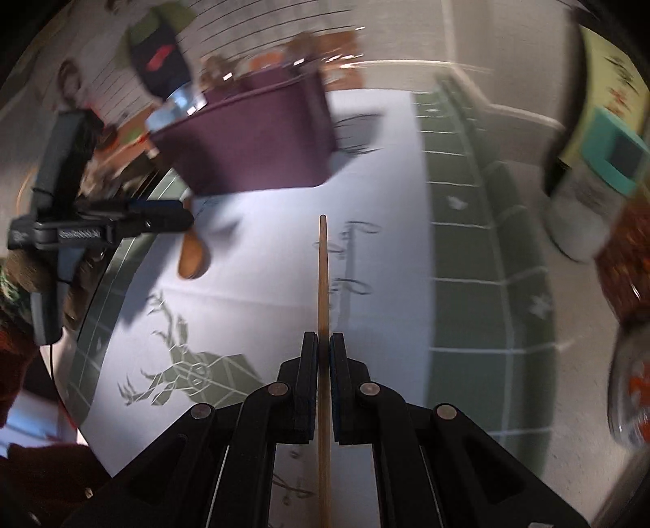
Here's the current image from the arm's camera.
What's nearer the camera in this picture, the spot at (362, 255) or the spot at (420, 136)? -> The spot at (362, 255)
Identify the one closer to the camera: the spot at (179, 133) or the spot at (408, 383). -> The spot at (408, 383)
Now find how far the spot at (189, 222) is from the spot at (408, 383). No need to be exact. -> 19 centimeters
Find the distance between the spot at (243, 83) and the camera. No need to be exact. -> 19 centimeters
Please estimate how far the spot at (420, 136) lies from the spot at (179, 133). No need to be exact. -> 25 centimeters
